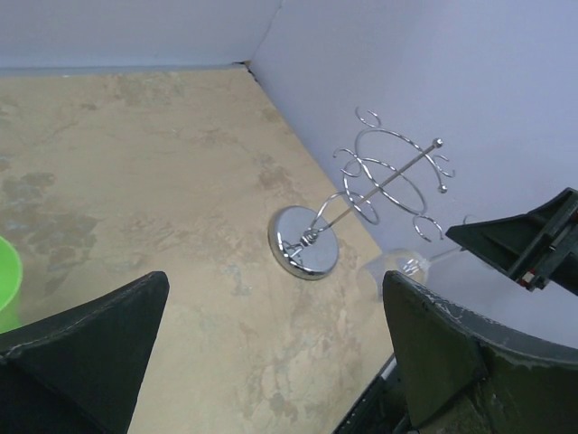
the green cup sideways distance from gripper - Left by 213 millimetres
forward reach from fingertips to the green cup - 78 millimetres
